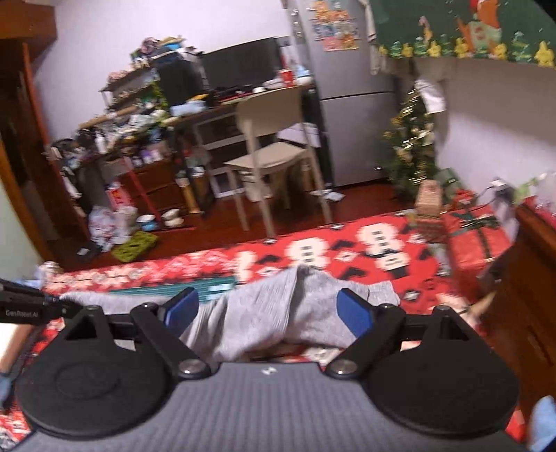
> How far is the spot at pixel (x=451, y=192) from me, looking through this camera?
Approx. 96.5 cm
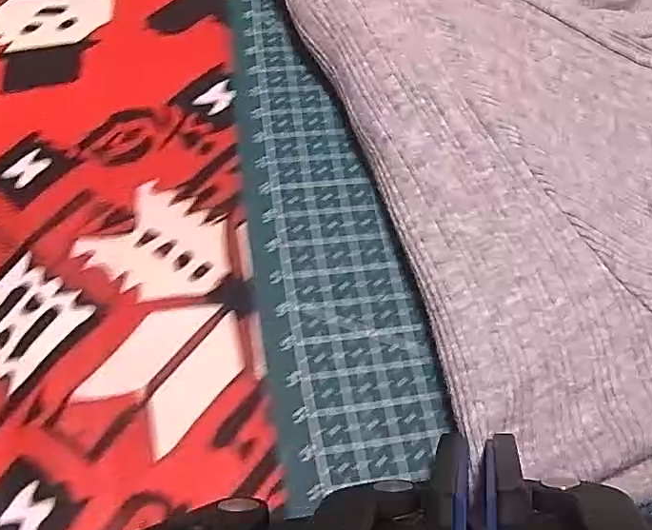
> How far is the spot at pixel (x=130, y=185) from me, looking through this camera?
Approx. 21.2 cm
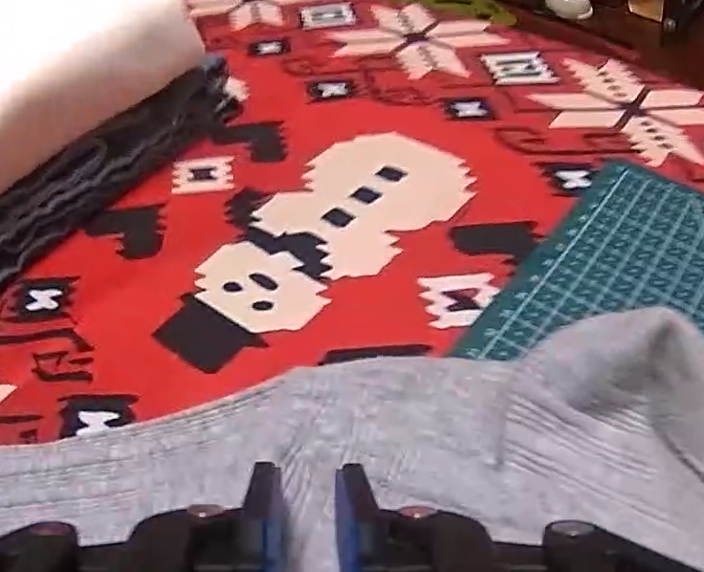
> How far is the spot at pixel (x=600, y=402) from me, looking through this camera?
Approx. 18.0 cm
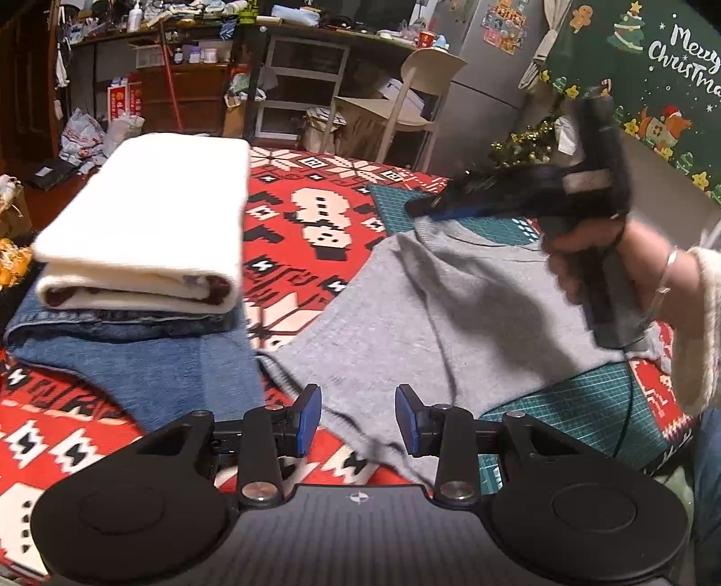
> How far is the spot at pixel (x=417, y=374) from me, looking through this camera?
Approx. 24.0 cm
